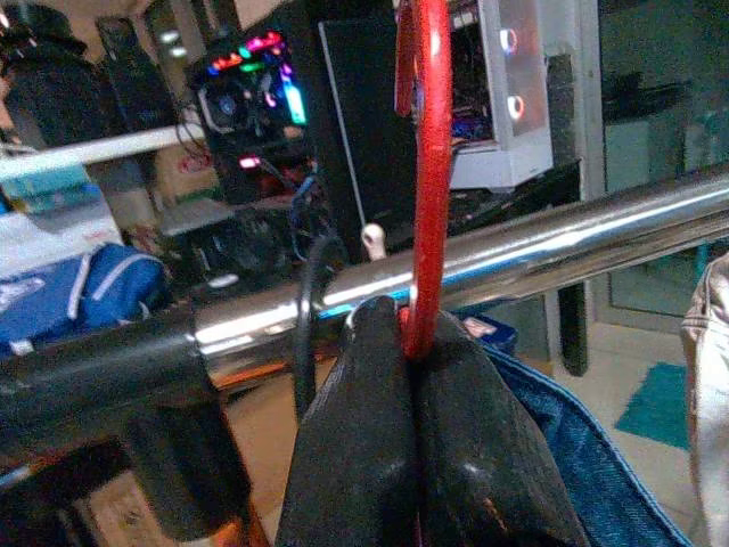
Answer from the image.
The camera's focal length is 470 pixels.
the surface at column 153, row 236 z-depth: 40.4 inches
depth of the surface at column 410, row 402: 2.6 inches
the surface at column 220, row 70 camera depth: 40.4 inches
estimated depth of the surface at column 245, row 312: 5.9 inches
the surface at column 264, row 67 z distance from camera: 38.5 inches
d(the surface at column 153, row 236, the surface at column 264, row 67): 17.4 inches
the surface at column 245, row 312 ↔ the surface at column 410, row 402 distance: 3.7 inches
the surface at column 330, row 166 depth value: 30.9 inches
